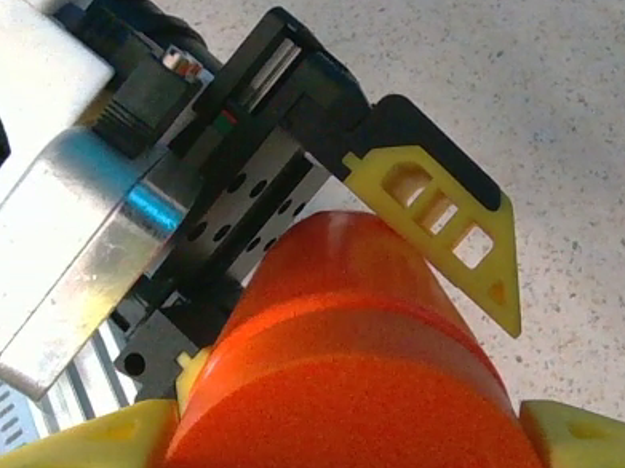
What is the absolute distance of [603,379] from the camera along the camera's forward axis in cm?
34.2

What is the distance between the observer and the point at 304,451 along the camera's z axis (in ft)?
0.24

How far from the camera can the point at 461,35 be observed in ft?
1.37

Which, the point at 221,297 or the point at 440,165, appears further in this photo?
the point at 221,297

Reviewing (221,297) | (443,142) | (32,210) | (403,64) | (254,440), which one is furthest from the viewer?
(403,64)

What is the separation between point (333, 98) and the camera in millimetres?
150

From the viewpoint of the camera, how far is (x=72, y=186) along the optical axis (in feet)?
0.31

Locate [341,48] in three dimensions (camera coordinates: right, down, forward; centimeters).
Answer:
(2.1, -13.6, 45.1)

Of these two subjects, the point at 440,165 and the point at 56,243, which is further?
the point at 440,165

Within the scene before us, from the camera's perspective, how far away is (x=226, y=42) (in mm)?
493

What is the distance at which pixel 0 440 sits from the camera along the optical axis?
493 mm

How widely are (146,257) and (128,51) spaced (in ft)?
0.11

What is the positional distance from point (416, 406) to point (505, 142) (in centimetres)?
34.5

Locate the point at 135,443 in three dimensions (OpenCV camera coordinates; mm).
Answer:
(-22, 26, 79)

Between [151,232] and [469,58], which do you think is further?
[469,58]

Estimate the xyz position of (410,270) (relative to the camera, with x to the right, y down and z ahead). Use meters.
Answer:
(0.018, 0.007, 0.114)

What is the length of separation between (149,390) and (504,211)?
10.1 centimetres

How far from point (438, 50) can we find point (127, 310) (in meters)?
0.32

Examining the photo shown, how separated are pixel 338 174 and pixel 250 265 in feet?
0.20

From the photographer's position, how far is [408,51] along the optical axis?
43.0cm

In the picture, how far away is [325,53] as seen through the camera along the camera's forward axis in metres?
0.16

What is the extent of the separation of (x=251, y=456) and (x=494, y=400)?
0.03 m

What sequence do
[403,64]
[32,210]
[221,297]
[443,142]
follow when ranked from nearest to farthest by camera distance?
[32,210] < [443,142] < [221,297] < [403,64]
